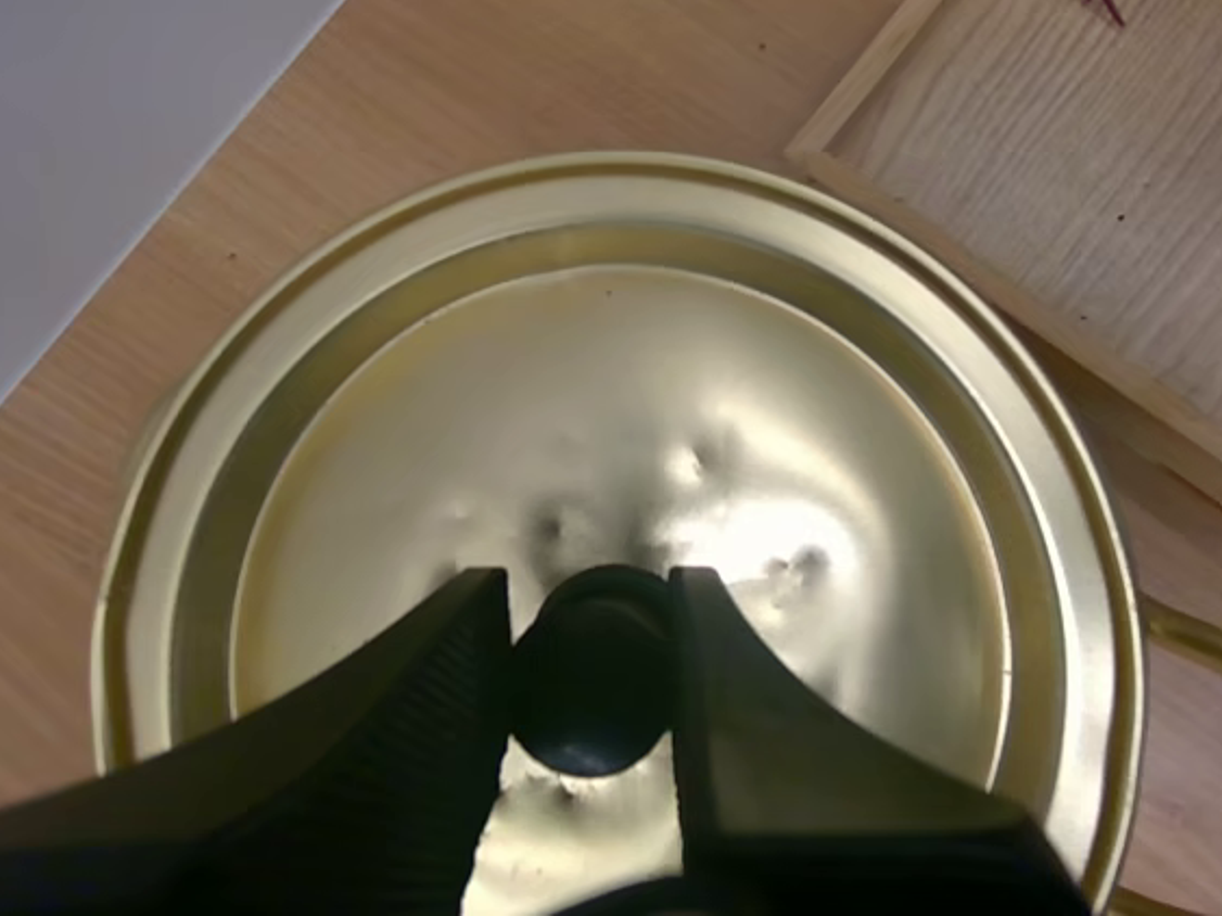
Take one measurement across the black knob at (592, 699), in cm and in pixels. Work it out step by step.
Actual span: about 2.9 cm
Endpoints: (592, 569), (592, 778)
Span in pixels = 778 - 569 = 209 px
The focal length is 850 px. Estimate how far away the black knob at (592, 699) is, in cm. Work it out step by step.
Depth = focal length * actual span / span in pixels = 850 * 2.9 / 209 = 11.8 cm
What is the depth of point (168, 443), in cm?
14.3
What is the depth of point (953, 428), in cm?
14.5
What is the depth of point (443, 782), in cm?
9.5
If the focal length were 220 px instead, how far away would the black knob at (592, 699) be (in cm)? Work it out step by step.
Depth = focal length * actual span / span in pixels = 220 * 2.9 / 209 = 3.1 cm
